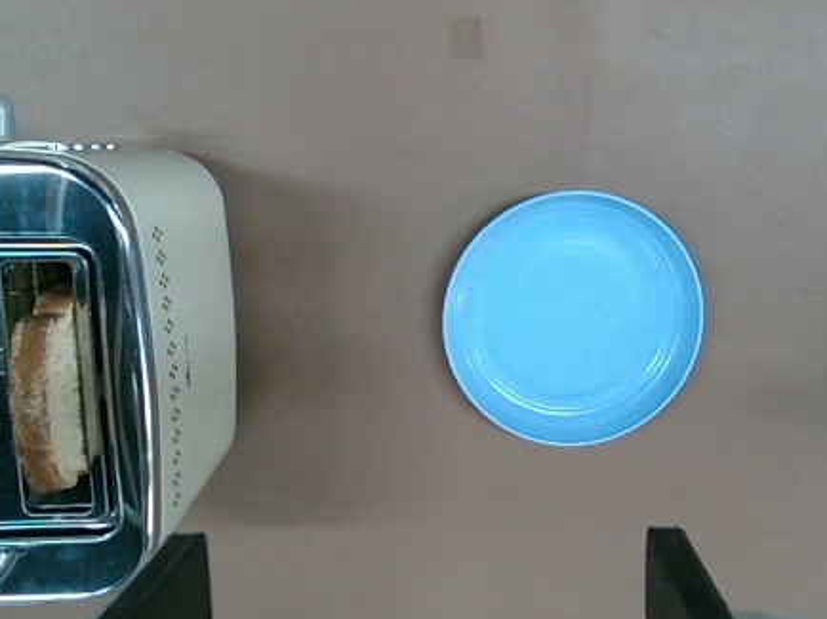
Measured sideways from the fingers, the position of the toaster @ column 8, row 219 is twenty-three centimetres to the left.
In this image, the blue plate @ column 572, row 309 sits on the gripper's right.
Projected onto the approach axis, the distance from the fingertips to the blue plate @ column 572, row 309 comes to forty-one centimetres.
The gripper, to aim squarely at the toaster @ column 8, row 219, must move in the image up.
